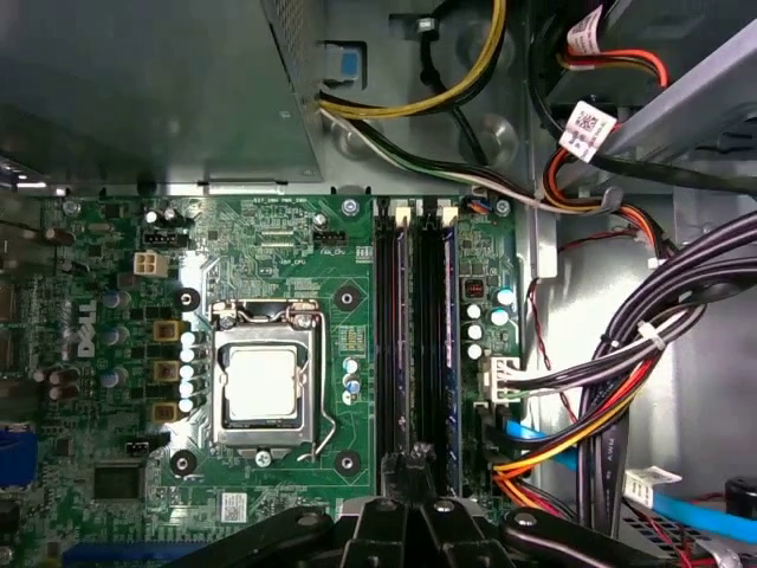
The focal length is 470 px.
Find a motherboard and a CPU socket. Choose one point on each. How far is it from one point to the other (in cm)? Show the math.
Motherboard: pixel (219, 361), depth ~ 21.0 cm
CPU socket: pixel (269, 343), depth ~ 21.3 cm
Offset in the image plane ~ 2.3 cm
Depth offset = 21.3 - 21.0 = 0.3 cm
Straight-line distance = sqrt(offset in the image plane**2 + depth offset**2) = sqrt(2.3**2 + 0.3**2) = 2.3 cm
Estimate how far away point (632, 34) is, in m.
0.175
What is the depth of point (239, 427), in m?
0.210
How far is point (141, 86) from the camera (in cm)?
13.9
